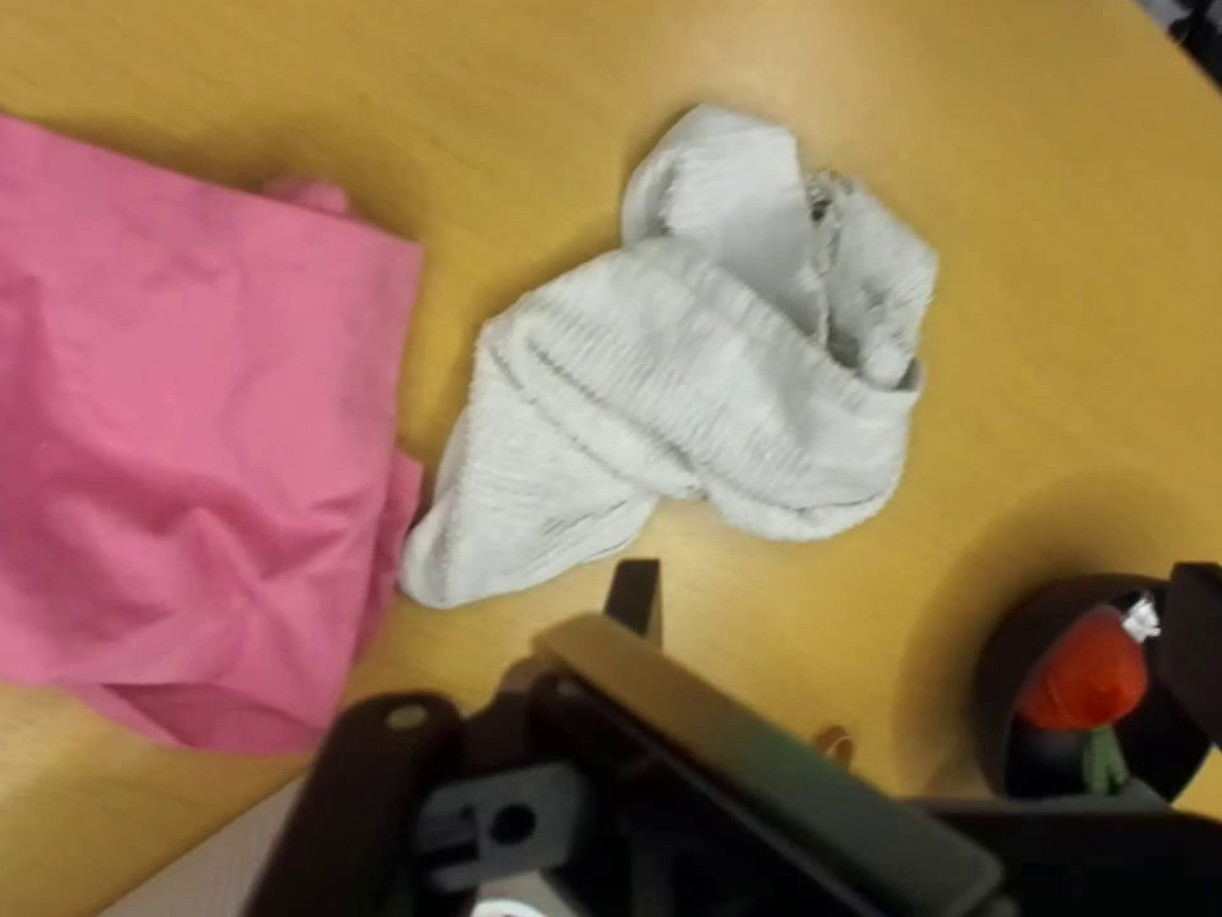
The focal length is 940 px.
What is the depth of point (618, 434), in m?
0.400
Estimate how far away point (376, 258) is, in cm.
35.3
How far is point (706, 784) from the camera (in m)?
0.087
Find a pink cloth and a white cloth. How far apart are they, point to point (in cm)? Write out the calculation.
Pink cloth: pixel (161, 394), depth ~ 34.9 cm
White cloth: pixel (697, 380), depth ~ 38.3 cm
Difference in the image plane ~ 19.8 cm
Depth difference = 38.3 - 34.9 = 3.4 cm
Total distance = sqrt(difference in the image plane**2 + depth difference**2) = sqrt(19.8**2 + 3.4**2) = 20.1 cm
